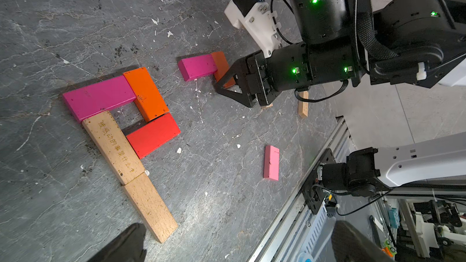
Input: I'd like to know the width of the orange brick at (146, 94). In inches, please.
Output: ~1.1 inches
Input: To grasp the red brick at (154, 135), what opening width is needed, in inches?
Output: ~1.1 inches
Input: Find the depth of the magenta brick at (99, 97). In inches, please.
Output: ~8.0 inches
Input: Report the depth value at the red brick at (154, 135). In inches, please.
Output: ~9.1 inches
